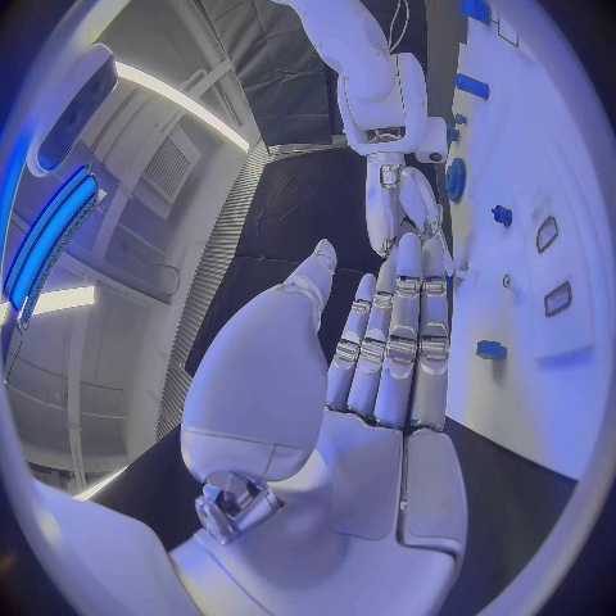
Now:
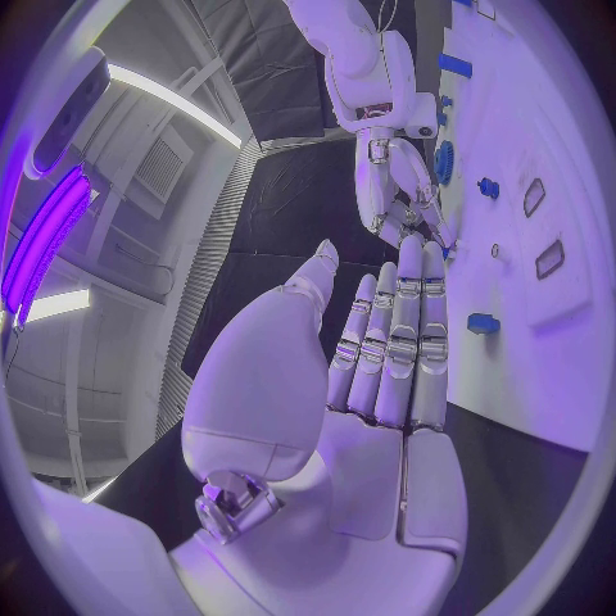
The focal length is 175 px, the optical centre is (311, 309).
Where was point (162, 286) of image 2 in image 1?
[167, 286]
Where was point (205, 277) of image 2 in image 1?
[212, 280]
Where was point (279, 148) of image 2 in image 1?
[286, 153]
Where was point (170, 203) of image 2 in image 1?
[177, 204]
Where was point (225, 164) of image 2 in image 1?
[232, 167]
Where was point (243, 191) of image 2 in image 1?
[250, 195]
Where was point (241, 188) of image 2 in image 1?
[249, 191]
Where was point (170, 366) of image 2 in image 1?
[173, 366]
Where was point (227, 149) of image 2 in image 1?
[235, 152]
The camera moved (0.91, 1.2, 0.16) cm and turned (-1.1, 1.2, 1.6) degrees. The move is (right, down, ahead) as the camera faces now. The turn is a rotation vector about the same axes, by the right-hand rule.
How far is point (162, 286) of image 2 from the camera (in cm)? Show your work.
Same point in image 1: (167, 286)
Lens distortion: too large to triangulate
Estimated depth ≈ 139.3 cm
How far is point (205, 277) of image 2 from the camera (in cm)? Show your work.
Same point in image 1: (212, 280)
Lens distortion: too large to triangulate
Estimated depth ≈ 124.7 cm
